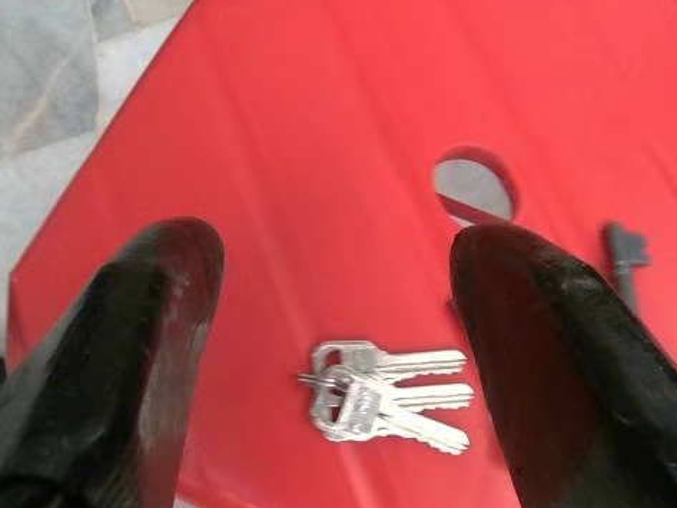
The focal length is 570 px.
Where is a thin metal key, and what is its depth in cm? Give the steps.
Position in the image: (359, 355)
Opposite edges: (312, 355), (462, 369)
Size in pixels = √((462 − 312)² + (369 − 355)²) = 151 px
True size ≈ 4.5 cm
Distance = focal length × true size ÷ size in pixels = 570 × 4.5 ÷ 151 = 17.0 cm
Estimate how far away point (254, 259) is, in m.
0.183
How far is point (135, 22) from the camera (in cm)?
74.7
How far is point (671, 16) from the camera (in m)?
0.224
